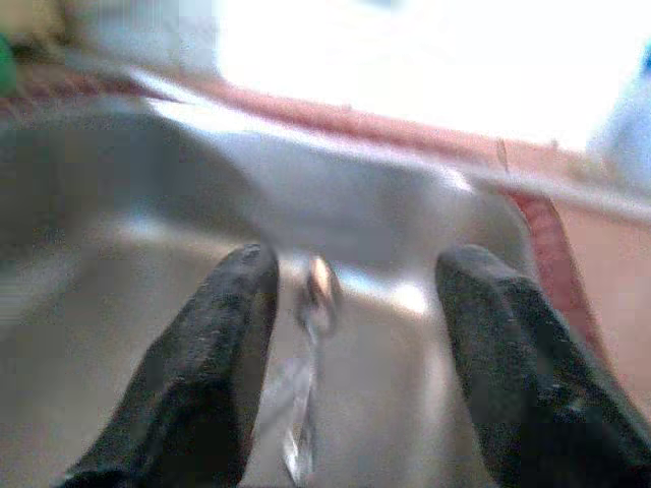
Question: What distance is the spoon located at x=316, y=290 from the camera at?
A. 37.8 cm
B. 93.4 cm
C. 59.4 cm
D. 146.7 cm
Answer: A.

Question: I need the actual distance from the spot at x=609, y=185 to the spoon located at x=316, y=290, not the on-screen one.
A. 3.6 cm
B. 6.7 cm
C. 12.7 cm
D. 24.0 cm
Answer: D.

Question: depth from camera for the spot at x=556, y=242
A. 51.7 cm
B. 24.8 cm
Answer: B.

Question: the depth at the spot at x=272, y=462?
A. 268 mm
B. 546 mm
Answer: A.

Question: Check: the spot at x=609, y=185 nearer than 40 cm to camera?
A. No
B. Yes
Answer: B.

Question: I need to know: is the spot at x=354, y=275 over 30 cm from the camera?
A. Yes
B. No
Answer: A.

